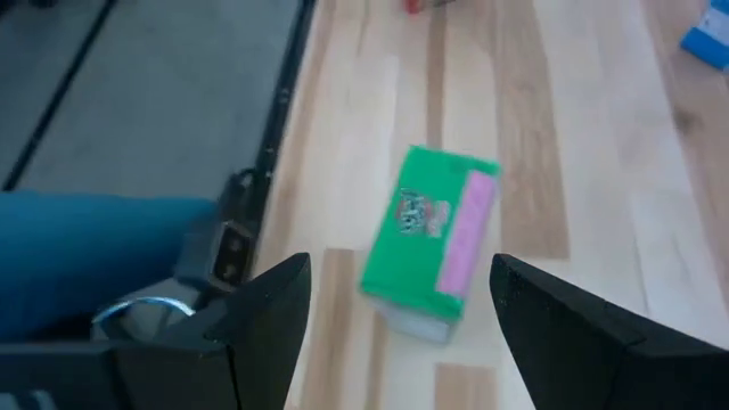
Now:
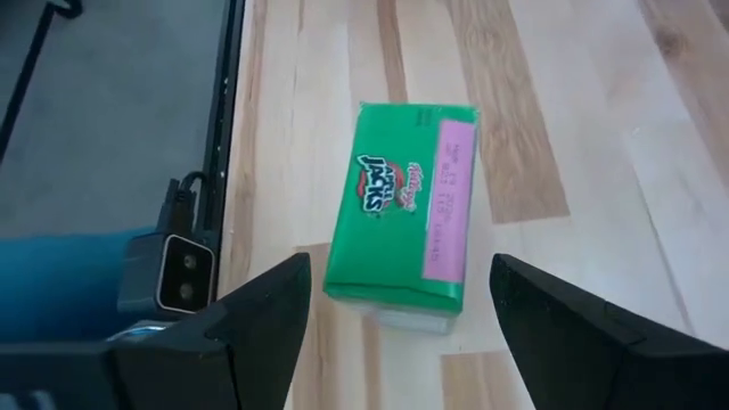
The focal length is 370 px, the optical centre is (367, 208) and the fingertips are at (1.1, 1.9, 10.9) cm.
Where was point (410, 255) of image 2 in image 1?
[428, 272]
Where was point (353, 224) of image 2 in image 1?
[388, 240]
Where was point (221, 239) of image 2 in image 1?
[260, 230]
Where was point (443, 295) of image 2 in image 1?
[449, 306]
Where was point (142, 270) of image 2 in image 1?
[199, 247]
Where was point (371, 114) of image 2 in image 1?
[414, 156]
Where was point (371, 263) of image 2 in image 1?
[398, 272]
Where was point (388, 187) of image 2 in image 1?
[420, 216]
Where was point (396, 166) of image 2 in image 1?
[428, 201]
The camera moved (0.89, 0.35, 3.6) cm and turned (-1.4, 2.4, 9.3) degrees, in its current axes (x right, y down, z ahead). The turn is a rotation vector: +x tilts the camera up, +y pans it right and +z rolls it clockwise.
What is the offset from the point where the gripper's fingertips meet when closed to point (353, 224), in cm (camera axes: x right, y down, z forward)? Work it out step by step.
In image 1: (388, 240)
Lens distortion: small
With the camera's turn undone = (388, 240) rotated by (1.4, -2.4, -9.3) degrees = (377, 228)
Disparity in x = 377 - 353 = 24 px
Pixels from centre = 377 - 367 = 10 px
Depth = (focal length × move right - pixels from centre × move ahead) / disparity = (370 × 0.89 - 10 × 3.6) / 24 = (329.3 - 36) / 24 = 293.3 / 24 = 12.2 cm
Right of the camera = (x - centre x) × depth / focal length = (353 - 367) × 12.2 / 370 = -0.5 cm
Down from the camera = (y - centre y) × depth / focal length = (224 - 208) × 12.2 / 370 = 0.5 cm
Offset = (right, down, depth) - fingertips = (-0.5, 0.5, 12.2) - (1.1, 1.9, 10.9) = (-1.6, -1.4, 1.3) cm
Would closing now pinch that exact spot? no
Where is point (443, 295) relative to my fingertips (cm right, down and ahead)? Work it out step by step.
In image 1: (449, 306)
Lens distortion: small
With the camera's turn undone = (449, 306) rotated by (1.4, -2.4, -9.3) degrees = (446, 283)
Disparity in y = 283 - 295 = -12 px
Pixels from centre = 283 - 208 = 75 px
Depth = (focal length × move down - pixels from centre × move ahead) / disparity = (370 × 0.35 - 75 × 3.6) / (-12) = (129.5 - 270) / (-12) = -140.5 / (-12) = 11.7 cm
Right of the camera = (x - centre x) × depth / focal length = (443 - 367) × 11.7 / 370 = 2.4 cm
Down from the camera = (y - centre y) × depth / focal length = (295 - 208) × 11.7 / 370 = 2.8 cm
Offset = (right, down, depth) - fingertips = (2.4, 2.8, 11.7) - (1.1, 1.9, 10.9) = (1.3, 0.9, 0.8) cm
Would closing now pinch that exact spot? maybe
